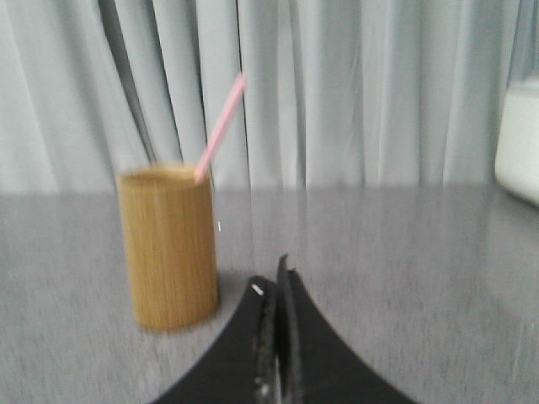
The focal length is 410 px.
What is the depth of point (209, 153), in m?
0.361
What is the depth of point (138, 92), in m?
0.759
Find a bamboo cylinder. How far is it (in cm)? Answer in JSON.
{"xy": [167, 210], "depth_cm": 34.3}
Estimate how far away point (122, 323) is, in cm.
38.7
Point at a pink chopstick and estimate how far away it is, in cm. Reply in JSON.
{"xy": [234, 96], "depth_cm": 34.0}
